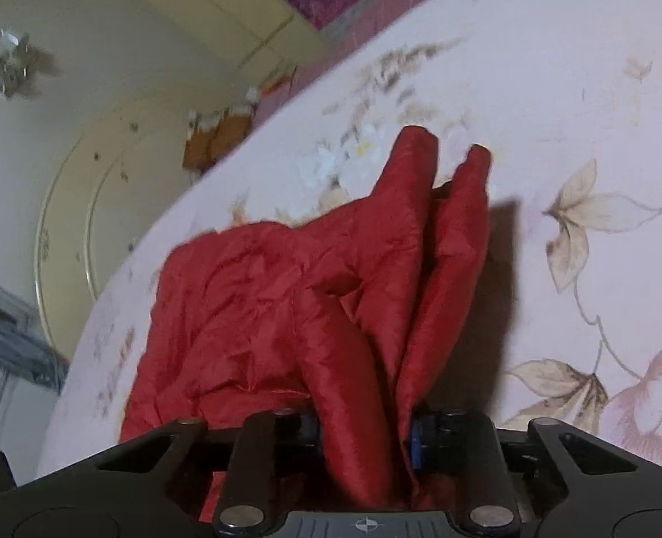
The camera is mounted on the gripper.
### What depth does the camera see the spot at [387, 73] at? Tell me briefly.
Close to 44.8 centimeters.

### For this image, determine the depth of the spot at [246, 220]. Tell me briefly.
It's roughly 50.5 centimeters from the lens.

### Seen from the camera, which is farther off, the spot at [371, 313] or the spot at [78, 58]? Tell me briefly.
The spot at [78, 58] is further away.

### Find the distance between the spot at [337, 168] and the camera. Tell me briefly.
It's roughly 40.0 centimeters from the lens.

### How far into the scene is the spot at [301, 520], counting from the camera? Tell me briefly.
Close to 6.0 centimeters.

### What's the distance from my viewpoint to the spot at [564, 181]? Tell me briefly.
Depth: 19.5 centimeters.

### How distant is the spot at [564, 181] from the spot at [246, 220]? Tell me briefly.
About 38.1 centimeters.

